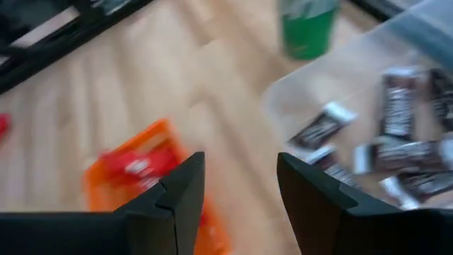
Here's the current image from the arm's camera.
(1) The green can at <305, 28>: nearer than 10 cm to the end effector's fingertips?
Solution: nope
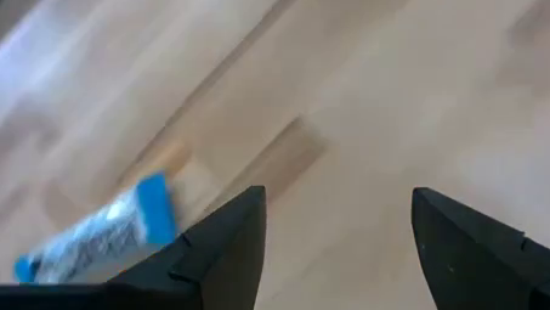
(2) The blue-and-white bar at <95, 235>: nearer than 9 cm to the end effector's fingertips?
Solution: nope
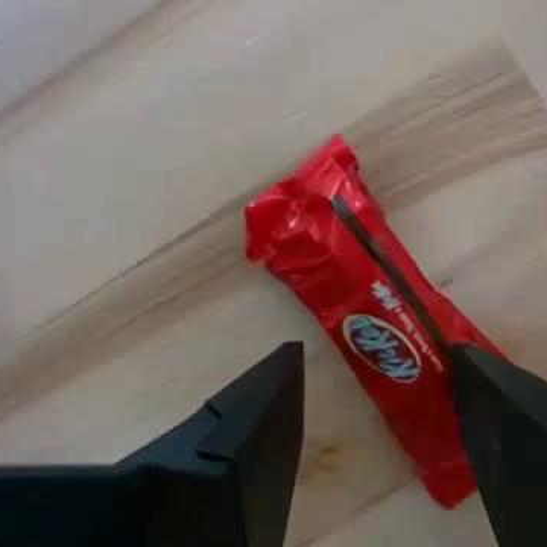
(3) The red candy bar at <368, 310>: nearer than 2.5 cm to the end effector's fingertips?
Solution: yep
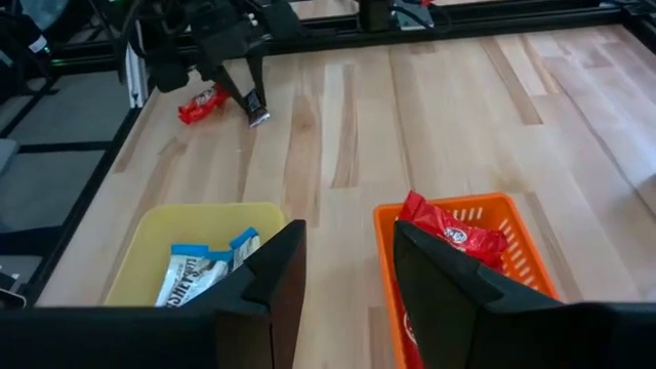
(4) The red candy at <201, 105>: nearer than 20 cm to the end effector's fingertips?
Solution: nope
